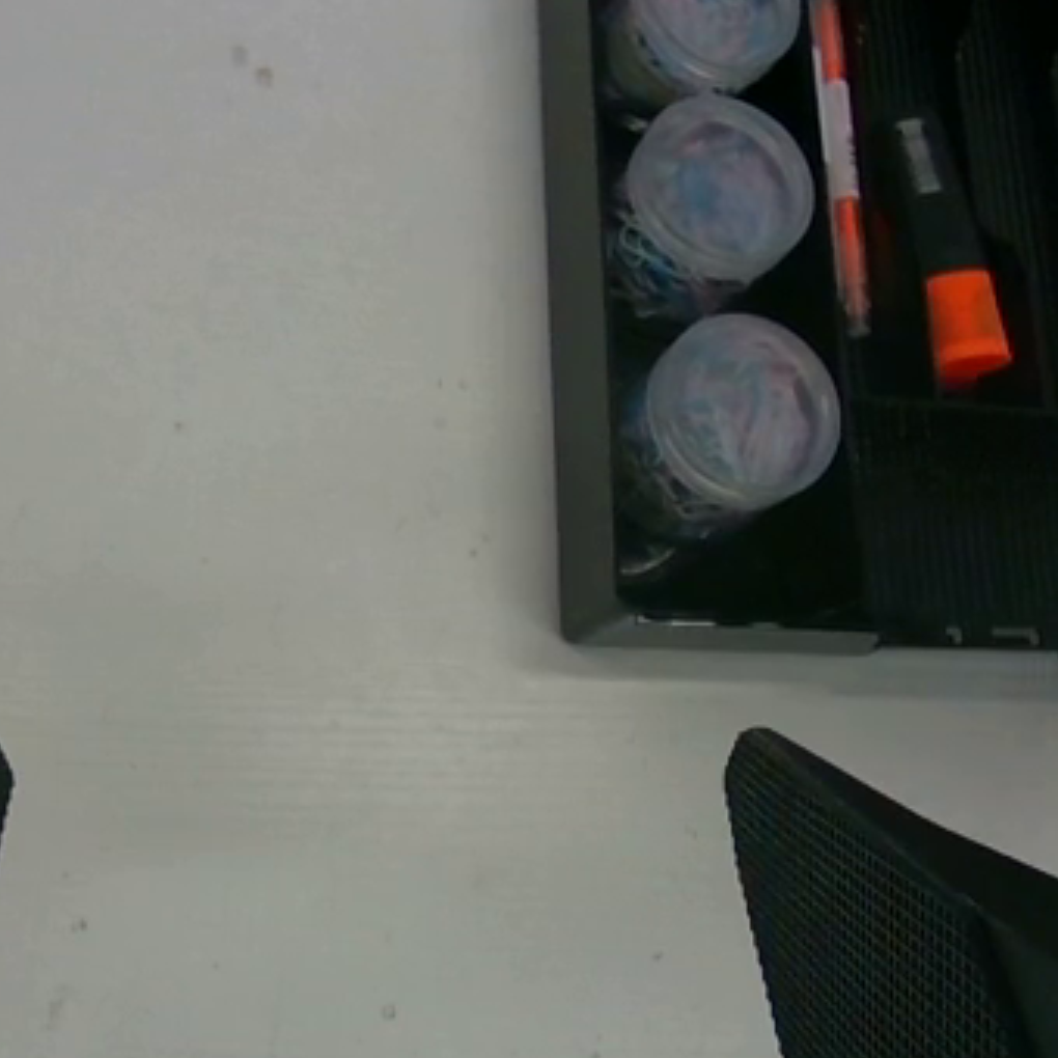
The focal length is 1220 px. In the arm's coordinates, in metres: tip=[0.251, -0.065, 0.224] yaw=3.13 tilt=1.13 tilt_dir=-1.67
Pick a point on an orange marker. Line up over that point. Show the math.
Orange marker: at (829, 54)
Going straight down, the gripper lands at: (237, 900)
Offset right in the image ≈ 0.206 m
Offset up in the image ≈ 0.310 m
Image right, in the arm's axes = (cos(yaw), sin(yaw)) = (cos(3.13), sin(3.13)) = (-1.000, 0.012)
Image up, in the arm's axes = (-sin(yaw), cos(yaw)) = (-0.012, -1.000)
Move = offset right × image right + offset up × image up = 0.206 × (-1.000, 0.012) + 0.310 × (-0.012, -1.000) = (-0.210, -0.308) m
Target = tip + move = (0.251, -0.065) + (-0.210, -0.308) = (0.041, -0.373) m
Length of the move = √((-0.210)² + (-0.308)²) = 0.373 m
Lined up before the move (within 0.02 m)? 0.373 ≥ 0.02, so no
